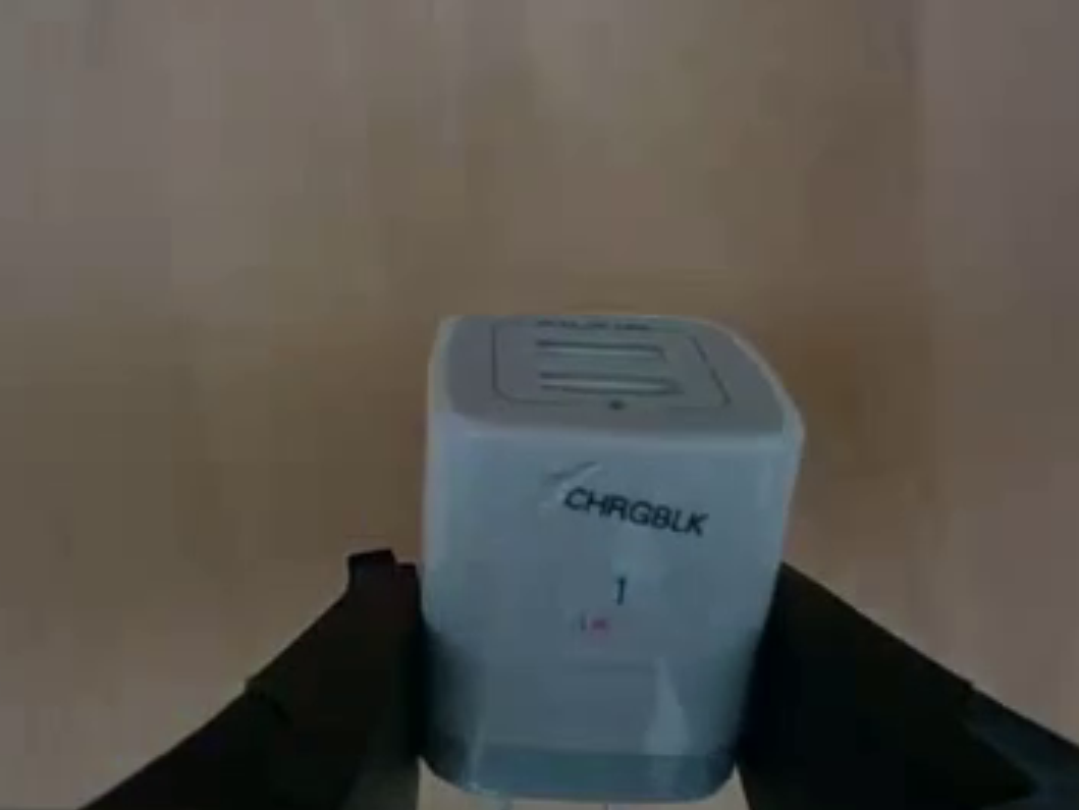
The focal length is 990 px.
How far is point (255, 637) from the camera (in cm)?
13.6
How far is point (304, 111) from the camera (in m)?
0.124
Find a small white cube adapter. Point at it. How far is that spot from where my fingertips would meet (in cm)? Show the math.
Where the fingertips would meet: pixel (564, 605), depth ≈ 11.0 cm
Small white cube adapter: pixel (618, 429), depth ≈ 7.7 cm
Ahead = object depth − fingertip depth = 7.7 − 11.0 = -3.3 cm
Right of the fingertips ≈ 0.1 cm
Down from the fingertips ≈ -1.9 cm
Straight-line distance = √(ahead² + right² + down²) = √((-3.3)² + 0.1² + (-1.9)²) = 3.8 cm
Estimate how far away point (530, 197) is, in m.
0.126
